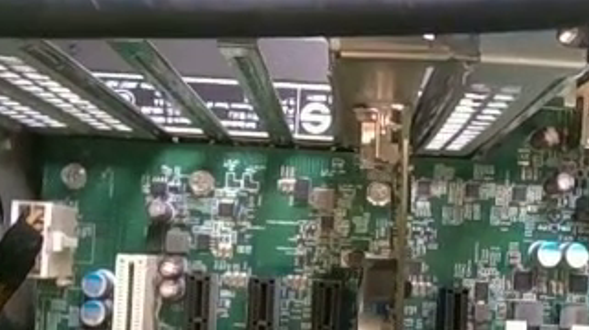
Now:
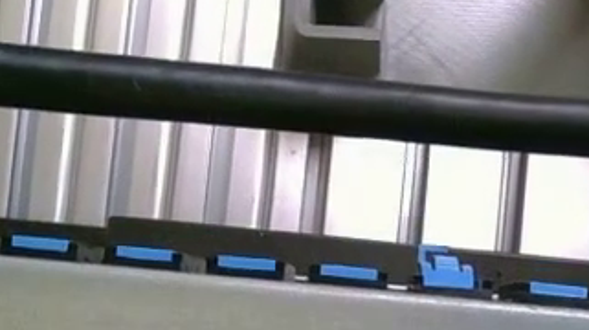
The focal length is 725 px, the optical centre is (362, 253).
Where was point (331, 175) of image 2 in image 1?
out of view
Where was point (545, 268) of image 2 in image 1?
hidden
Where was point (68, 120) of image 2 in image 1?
out of view
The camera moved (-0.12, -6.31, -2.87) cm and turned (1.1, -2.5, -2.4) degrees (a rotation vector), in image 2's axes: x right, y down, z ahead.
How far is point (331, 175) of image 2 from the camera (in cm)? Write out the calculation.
In image 1: out of view, so can't triangulate
Depth by eye ≈ 29.0 cm
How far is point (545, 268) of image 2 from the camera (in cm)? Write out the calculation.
In image 1: hidden, so can't triangulate
Depth by eye ≈ 27.2 cm
